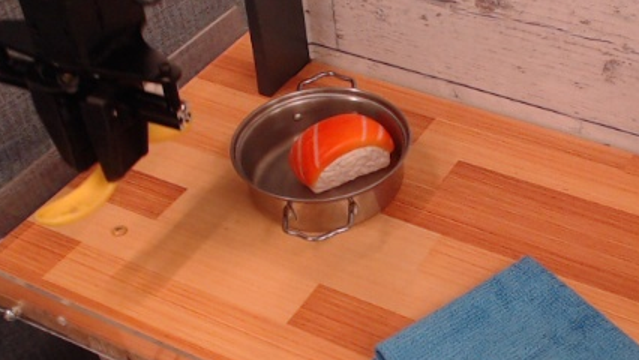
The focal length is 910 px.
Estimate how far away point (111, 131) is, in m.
0.42
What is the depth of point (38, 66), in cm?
41.9
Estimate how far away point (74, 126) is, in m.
0.44
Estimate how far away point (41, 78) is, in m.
0.42
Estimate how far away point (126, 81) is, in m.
0.41
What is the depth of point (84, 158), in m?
0.45
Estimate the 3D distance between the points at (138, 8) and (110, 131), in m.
0.06
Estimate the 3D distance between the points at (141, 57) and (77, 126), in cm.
5.9
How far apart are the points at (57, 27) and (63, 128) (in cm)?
5.8
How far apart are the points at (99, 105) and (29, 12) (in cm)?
4.7
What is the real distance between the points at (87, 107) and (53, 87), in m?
0.02
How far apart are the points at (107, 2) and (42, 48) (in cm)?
3.5
